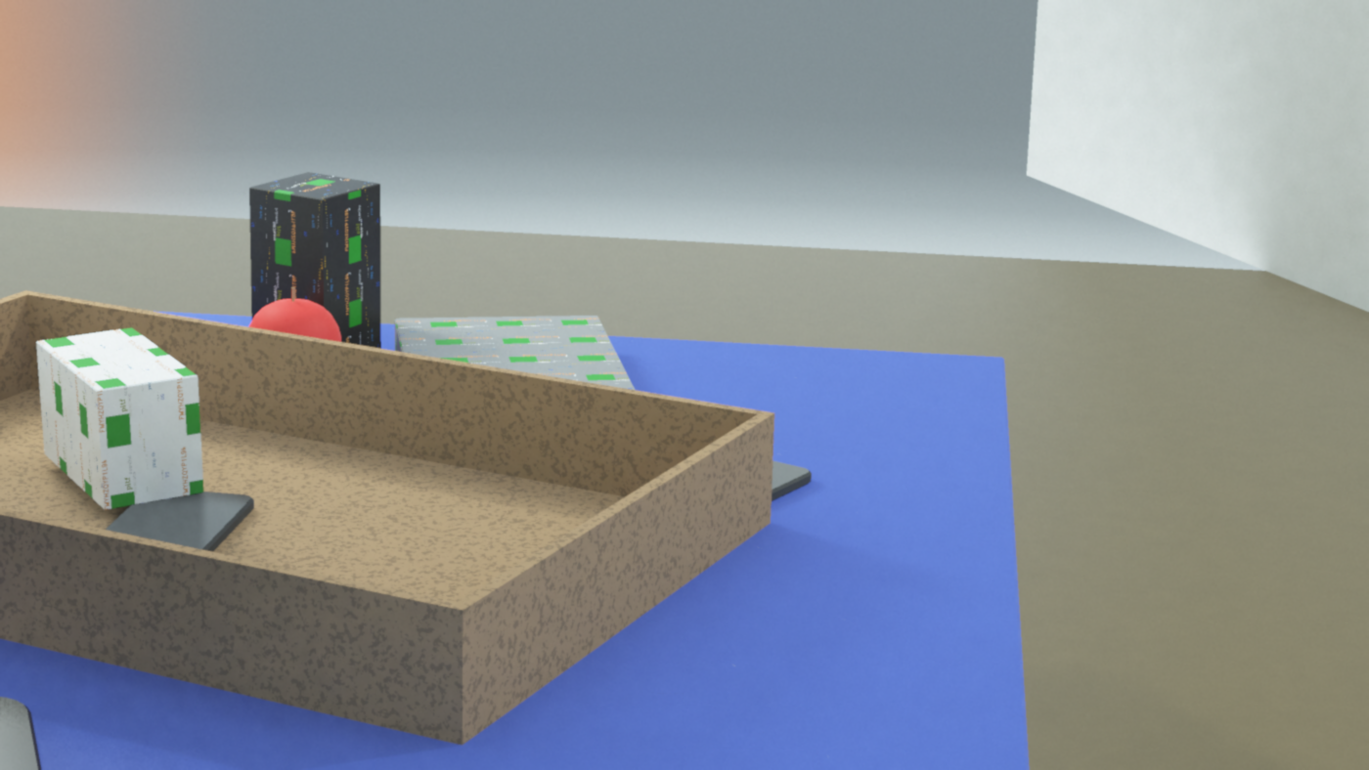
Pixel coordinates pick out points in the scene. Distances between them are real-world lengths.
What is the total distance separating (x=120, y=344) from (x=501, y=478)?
267 mm

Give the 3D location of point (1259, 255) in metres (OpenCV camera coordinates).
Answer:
(1.363, -0.307, 6.240)

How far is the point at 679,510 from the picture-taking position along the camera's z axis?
62.09 inches

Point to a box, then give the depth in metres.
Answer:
[120,417], 1.660 metres

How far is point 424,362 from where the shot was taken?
1.790 m

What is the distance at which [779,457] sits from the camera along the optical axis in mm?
1848

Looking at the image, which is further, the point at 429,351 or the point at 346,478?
the point at 429,351

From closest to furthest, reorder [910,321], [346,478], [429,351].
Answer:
[346,478]
[429,351]
[910,321]

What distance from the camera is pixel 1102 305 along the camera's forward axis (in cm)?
586.2

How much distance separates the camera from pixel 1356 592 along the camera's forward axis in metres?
4.155

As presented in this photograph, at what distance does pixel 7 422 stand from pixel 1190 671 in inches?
91.90

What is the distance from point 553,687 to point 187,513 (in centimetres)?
34.0

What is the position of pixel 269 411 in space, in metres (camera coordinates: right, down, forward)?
(-0.292, 0.019, 1.857)

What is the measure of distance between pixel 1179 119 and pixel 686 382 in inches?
184.72

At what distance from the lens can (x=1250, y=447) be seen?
4878 millimetres

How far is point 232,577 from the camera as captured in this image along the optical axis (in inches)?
55.31

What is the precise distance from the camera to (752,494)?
5.509 ft

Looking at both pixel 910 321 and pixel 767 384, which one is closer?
pixel 767 384
